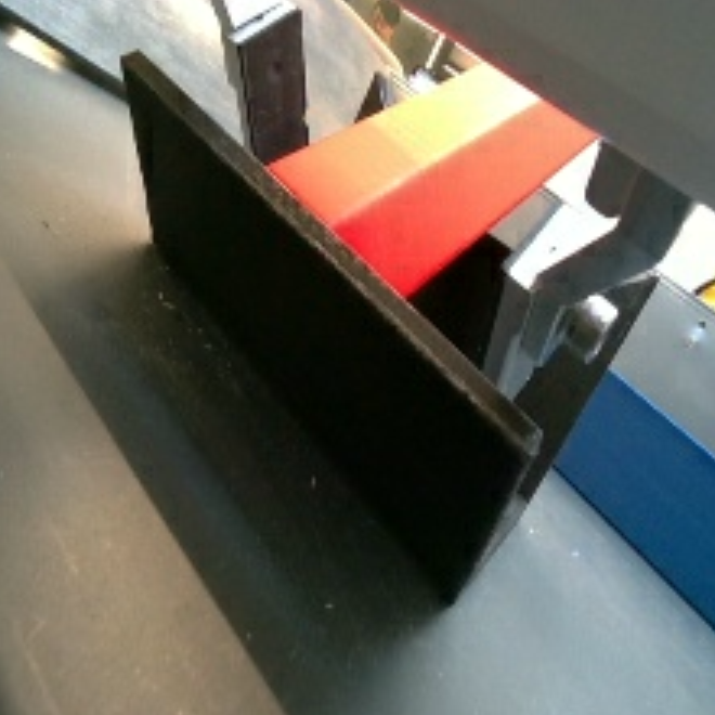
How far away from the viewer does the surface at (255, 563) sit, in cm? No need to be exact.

The surface at (255, 563) sits about 8 cm away.

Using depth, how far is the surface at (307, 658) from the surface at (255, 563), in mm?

Roughly 14 mm in a straight line.

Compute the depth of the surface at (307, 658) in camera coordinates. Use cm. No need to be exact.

7 cm from the camera.

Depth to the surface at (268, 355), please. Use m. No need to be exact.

Looks like 0.13 m.

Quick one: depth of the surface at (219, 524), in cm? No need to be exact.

Roughly 8 cm from the viewpoint.

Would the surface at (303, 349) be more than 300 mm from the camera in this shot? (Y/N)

N

